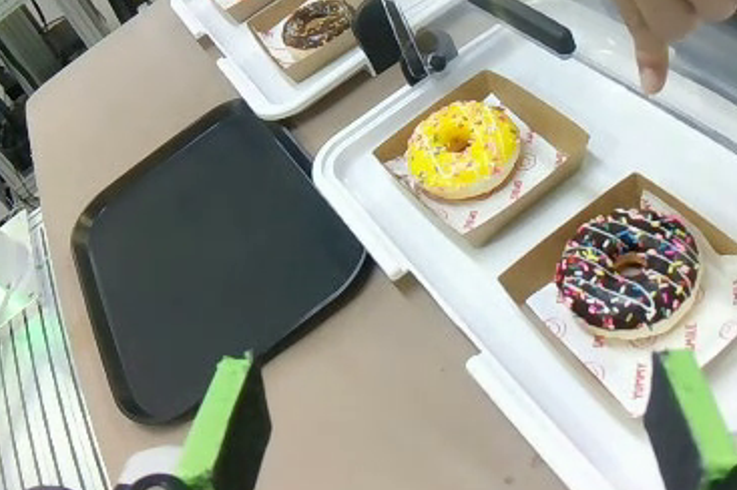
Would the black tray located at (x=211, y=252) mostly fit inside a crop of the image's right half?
no
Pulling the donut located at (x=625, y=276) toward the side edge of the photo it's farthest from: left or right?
left
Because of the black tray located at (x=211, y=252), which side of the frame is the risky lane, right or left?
left
